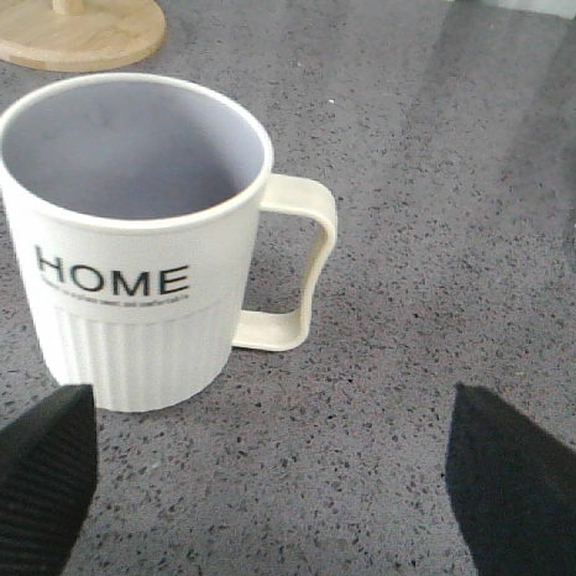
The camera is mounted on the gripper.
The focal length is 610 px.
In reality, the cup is 101 millimeters wide.
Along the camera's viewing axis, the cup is 162 millimeters out.
